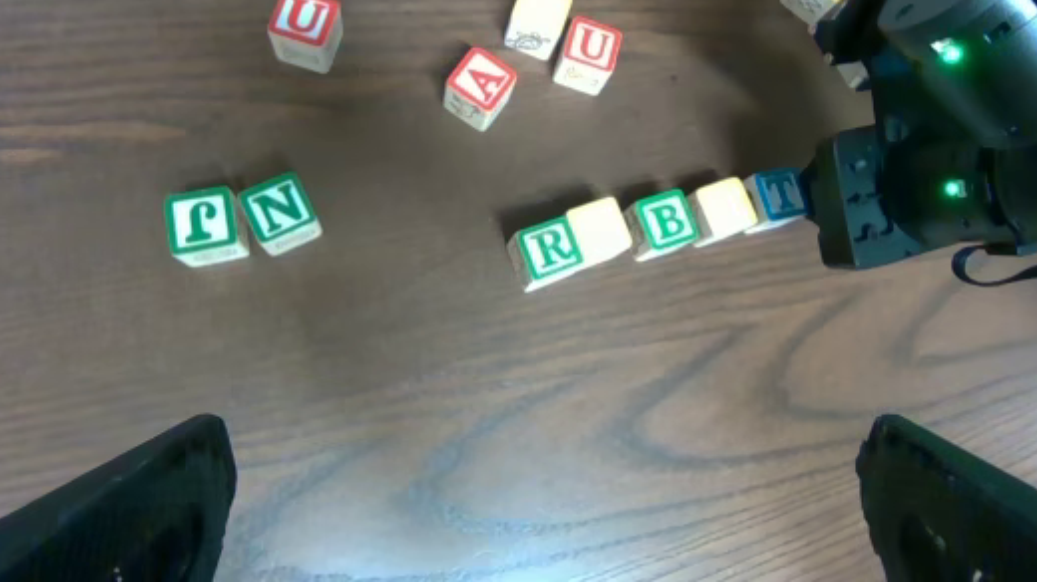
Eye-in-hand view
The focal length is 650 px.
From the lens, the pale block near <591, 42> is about 0.377 metres away.
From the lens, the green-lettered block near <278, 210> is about 0.316 metres away.
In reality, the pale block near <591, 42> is 0.031 metres wide.
